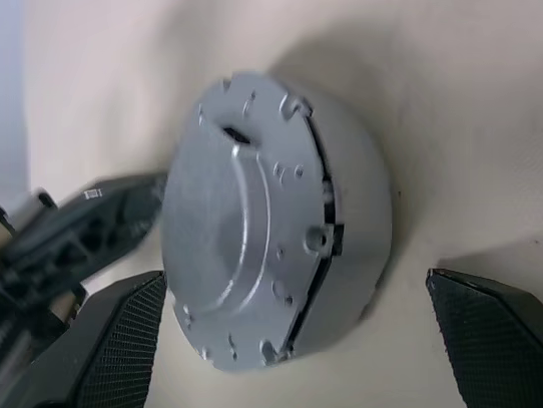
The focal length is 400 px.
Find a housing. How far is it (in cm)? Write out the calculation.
Position in the image: (356, 210)
Edge pixels: (276, 79), (276, 364)
Span in the image = 364 - 79 = 285 px
Physical span ≈ 6.9 cm
Depth = focal length × physical span / span in the image = 400 × 6.9 / 285 = 9.7 cm
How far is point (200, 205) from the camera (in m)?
0.111
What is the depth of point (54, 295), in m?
0.151
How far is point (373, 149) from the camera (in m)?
0.099
